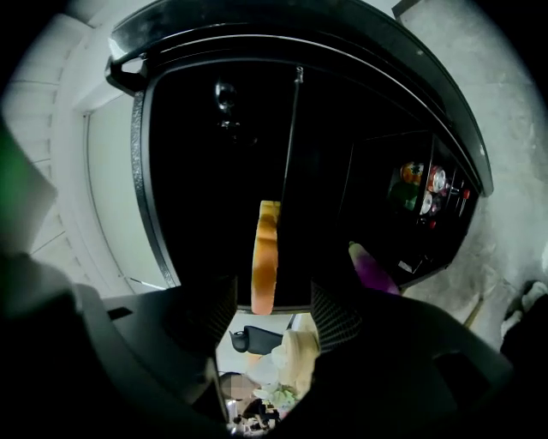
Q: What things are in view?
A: Gripper fingers, a long orange object, a purple object, a black container, small colorful items, pale panels
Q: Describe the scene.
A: A wide-angle view looks past dark gripper fingers at a large black container or surface with a raised rim. A long orange object and a purple one lie near the fingers, and a dark compartment to the right holds small colorful items. Pale panels are on the left and a grey floor is on the right.
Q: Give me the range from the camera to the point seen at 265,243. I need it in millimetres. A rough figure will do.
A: about 112 millimeters
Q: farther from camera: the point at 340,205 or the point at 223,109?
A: the point at 340,205
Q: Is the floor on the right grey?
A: Yes, it's grey.
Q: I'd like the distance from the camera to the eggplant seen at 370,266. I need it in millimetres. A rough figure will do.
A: about 180 millimeters
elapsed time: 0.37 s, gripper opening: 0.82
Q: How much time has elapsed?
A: The elapsed time is 0.37 s.
